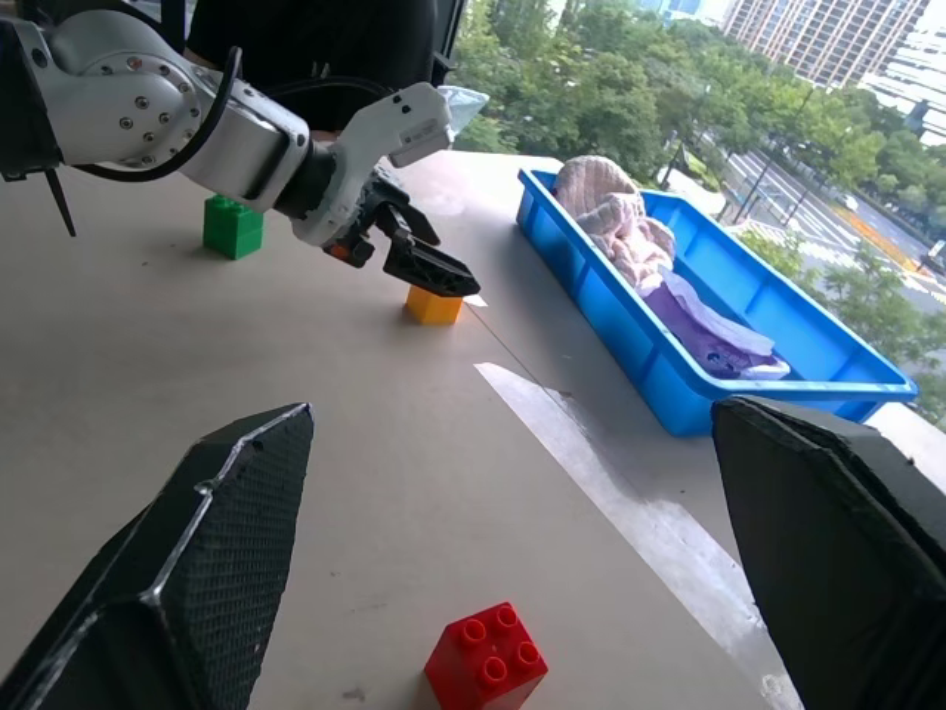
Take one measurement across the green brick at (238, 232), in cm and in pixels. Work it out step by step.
True span ≈ 4.2 cm
Edge pixels: (205, 218), (260, 242)
Span in pixels = sqrt((260 - 205)^2 + (242 - 218)^2) = 60 px
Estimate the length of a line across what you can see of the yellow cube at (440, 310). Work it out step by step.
True span ≈ 4.1 cm
Edge pixels: (406, 302), (459, 315)
Span in pixels = sqrt((459 - 406)^2 + (315 - 302)^2) = 55 px
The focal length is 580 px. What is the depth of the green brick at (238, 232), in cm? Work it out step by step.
Depth = focal length * true span / span in pixels = 580 * 4.2 / 60 = 40.6 cm
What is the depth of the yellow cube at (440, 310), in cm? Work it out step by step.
Depth = focal length * true span / span in pixels = 580 * 4.1 / 55 = 43.2 cm
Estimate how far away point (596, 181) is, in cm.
58.9
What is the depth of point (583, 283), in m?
0.512
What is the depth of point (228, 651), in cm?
6.8
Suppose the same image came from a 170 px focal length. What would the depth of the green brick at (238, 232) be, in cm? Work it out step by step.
Depth = focal length * true span / span in pixels = 170 * 4.2 / 60 = 11.9 cm
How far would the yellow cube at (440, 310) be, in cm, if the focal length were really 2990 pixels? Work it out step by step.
Depth = focal length * true span / span in pixels = 2990 * 4.1 / 55 = 222.9 cm
